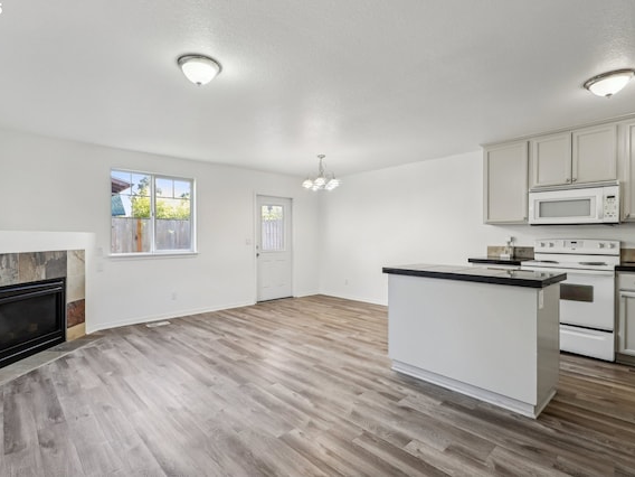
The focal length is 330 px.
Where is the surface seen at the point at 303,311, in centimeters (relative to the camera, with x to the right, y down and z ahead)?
(-25, 127, 575)

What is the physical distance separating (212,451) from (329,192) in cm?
592

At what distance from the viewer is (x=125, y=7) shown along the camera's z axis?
186 cm

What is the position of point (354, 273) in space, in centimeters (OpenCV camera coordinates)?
(77, 73, 687)

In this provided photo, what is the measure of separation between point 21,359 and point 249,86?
3650 millimetres

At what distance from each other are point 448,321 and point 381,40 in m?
2.18

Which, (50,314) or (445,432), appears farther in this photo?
(50,314)

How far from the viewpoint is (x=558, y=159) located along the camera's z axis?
4.06m

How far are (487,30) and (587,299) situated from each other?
3.11 meters

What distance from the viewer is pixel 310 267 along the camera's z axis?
7447 mm

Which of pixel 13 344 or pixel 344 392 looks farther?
pixel 13 344

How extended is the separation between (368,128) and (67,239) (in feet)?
13.0

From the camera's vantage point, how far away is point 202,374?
3.11 metres

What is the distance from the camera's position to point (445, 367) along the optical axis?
2.81 m

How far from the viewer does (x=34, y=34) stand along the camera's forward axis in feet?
6.85

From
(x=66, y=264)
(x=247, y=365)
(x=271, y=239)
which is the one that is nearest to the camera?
(x=247, y=365)

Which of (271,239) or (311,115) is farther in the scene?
(271,239)

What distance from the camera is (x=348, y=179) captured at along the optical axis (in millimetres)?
7017

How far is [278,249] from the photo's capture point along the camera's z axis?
274 inches

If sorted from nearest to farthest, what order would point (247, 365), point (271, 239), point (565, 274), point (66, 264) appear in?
1. point (565, 274)
2. point (247, 365)
3. point (66, 264)
4. point (271, 239)

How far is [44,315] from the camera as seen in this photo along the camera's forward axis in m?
3.80

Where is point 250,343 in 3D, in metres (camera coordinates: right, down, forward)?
(-0.82, 1.28, 4.03)

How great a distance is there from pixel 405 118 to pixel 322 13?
195cm
